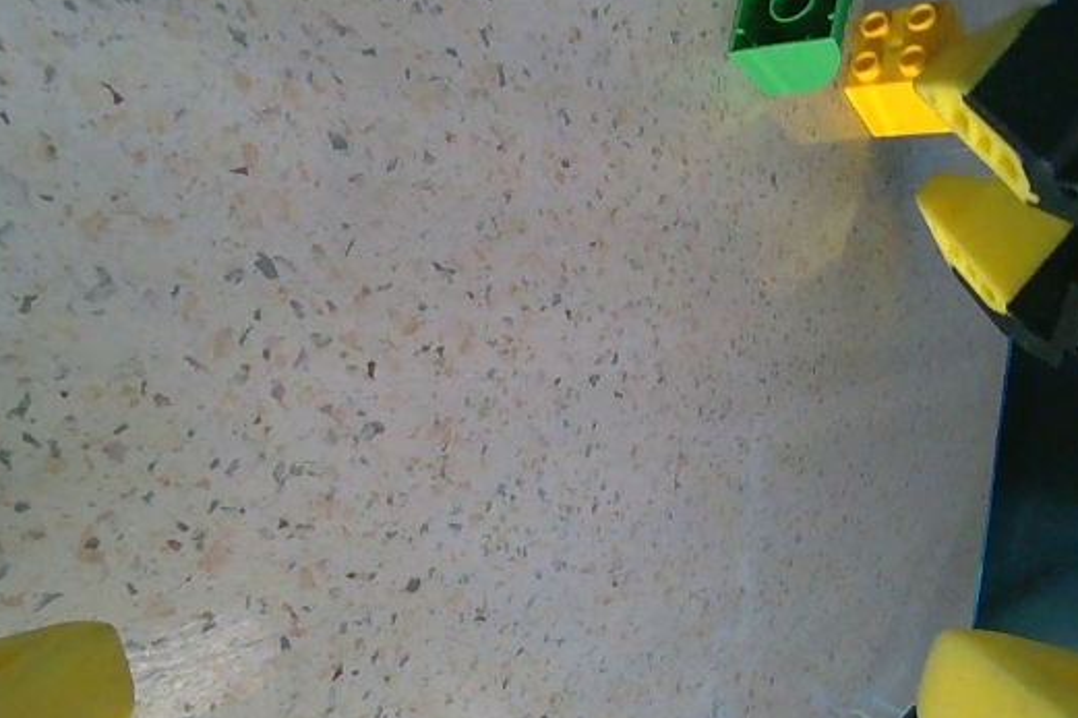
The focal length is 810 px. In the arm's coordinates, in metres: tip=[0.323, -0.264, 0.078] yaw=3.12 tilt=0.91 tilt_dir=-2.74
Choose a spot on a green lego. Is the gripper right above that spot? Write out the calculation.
Green lego: at (793, 7)
Spot straight below the gripper: (227, 538)
Error right in the picture: about 0.170 m
Error up in the picture: about 0.119 m
Picture right, in the arm's axes = (cos(yaw), sin(yaw)) = (cos(3.12), sin(3.12)) = (-1.000, 0.022)
Picture up, in the arm's axes = (-sin(yaw), cos(yaw)) = (-0.022, -1.000)
Move = error right * picture right + error up * picture up = 0.170 * (-1.000, 0.022) + 0.119 * (-0.022, -1.000) = (-0.173, -0.115) m
Goal = tip + move = (0.323, -0.264) + (-0.173, -0.115) = (0.150, -0.379) m
Distance to move = sqrt((-0.173)^2 + (-0.115)^2) = 0.208 m
Lined up (within 0.02 m)? 0.208 >= 0.02, so no
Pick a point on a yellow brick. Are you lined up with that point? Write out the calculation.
Yellow brick: at (899, 42)
Spot straight below the gripper: (227, 538)
Error right in the picture: about 0.240 m
Error up in the picture: about 0.120 m
Picture right, in the arm's axes = (cos(yaw), sin(yaw)) = (cos(3.12), sin(3.12)) = (-1.000, 0.022)
Picture up, in the arm's axes = (-sin(yaw), cos(yaw)) = (-0.022, -1.000)
Move = error right * picture right + error up * picture up = 0.240 * (-1.000, 0.022) + 0.120 * (-0.022, -1.000) = (-0.243, -0.115) m
Goal = tip + move = (0.323, -0.264) + (-0.243, -0.115) = (0.080, -0.379) m
Distance to move = sqrt((-0.243)^2 + (-0.115)^2) = 0.269 m
Lined up (within 0.02 m)? 0.269 >= 0.02, so no
